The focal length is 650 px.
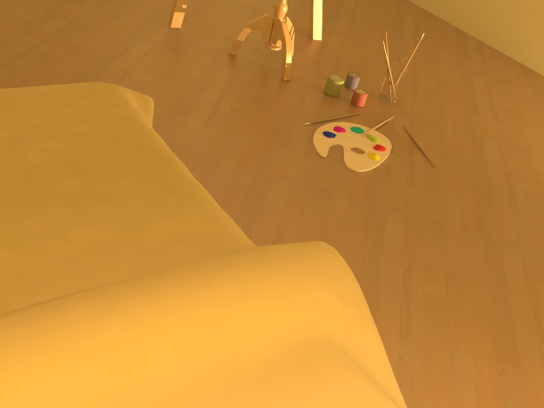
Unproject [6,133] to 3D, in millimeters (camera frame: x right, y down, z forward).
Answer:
(-525, -139, 1290)

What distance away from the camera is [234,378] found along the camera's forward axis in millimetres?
911

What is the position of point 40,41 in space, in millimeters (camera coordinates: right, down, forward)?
(-943, -663, 2657)

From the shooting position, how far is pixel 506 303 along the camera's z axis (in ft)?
6.15

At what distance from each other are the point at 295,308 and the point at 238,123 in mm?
1502

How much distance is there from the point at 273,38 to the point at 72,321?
2250 mm

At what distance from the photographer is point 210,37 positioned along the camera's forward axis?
121 inches

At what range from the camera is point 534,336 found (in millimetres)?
1777

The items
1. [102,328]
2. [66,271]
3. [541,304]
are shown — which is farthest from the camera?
[541,304]

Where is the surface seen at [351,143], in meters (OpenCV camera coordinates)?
(0.30, -0.23, 2.48)

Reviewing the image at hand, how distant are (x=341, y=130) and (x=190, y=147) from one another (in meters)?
0.64

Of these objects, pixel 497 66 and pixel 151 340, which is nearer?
pixel 151 340

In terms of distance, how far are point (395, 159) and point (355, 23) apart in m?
1.53

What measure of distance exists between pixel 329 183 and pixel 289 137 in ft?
1.01

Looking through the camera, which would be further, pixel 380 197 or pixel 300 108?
pixel 300 108

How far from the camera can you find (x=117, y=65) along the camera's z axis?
262cm

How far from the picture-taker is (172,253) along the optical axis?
3.61 ft

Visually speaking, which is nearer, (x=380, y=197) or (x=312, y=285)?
(x=312, y=285)

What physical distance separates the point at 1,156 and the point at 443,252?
1.33m

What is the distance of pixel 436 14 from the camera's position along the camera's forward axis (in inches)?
166

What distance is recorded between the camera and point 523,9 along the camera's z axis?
12.1 ft

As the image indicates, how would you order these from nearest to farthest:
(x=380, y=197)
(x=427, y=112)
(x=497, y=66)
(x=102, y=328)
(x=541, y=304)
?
(x=102, y=328), (x=541, y=304), (x=380, y=197), (x=427, y=112), (x=497, y=66)

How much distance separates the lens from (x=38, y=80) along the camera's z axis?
7.83ft
